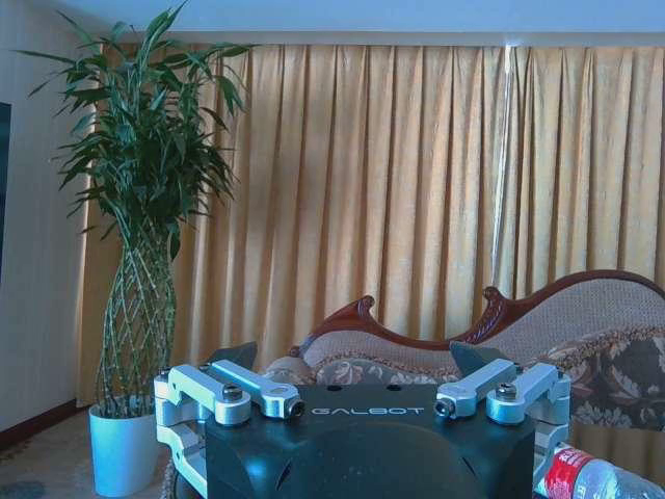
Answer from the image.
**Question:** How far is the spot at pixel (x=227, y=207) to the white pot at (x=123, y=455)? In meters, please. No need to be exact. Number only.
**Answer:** 1.42

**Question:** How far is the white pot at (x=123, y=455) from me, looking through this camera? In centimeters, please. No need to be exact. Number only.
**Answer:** 173

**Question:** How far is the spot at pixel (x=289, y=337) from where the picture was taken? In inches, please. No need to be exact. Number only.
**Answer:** 98

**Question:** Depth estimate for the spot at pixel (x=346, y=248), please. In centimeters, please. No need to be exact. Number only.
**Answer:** 245

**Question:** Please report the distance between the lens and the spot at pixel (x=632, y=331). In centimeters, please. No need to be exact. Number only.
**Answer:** 154

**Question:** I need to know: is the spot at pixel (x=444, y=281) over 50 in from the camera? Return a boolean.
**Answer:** True

